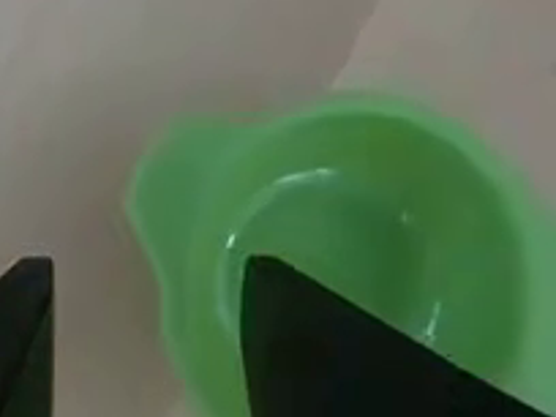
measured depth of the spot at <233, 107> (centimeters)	14.6
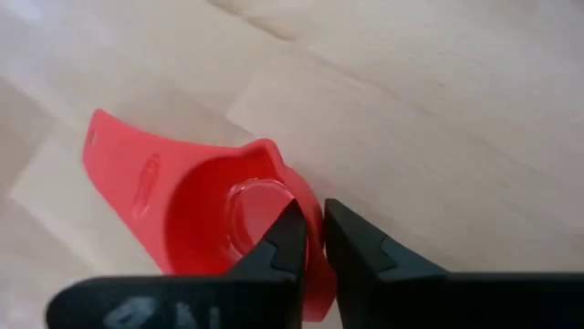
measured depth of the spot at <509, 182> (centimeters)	13.0
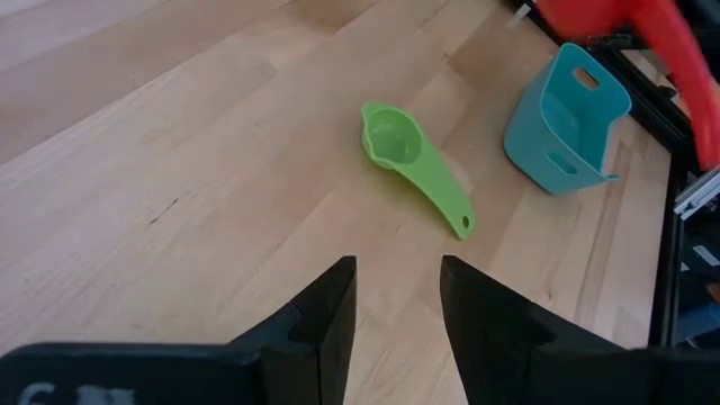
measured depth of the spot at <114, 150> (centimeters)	22.0
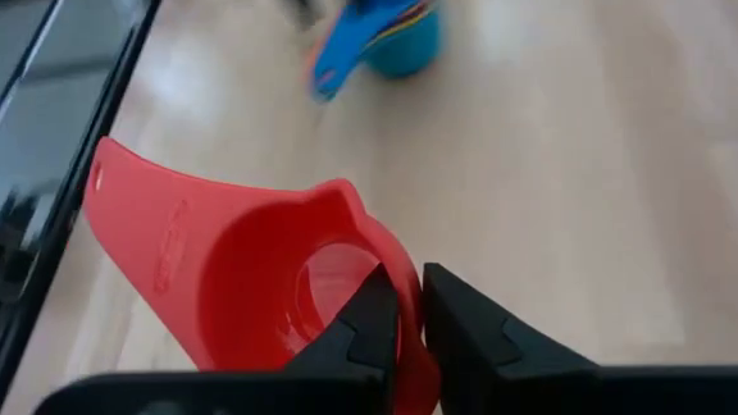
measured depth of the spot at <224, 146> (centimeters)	39.3
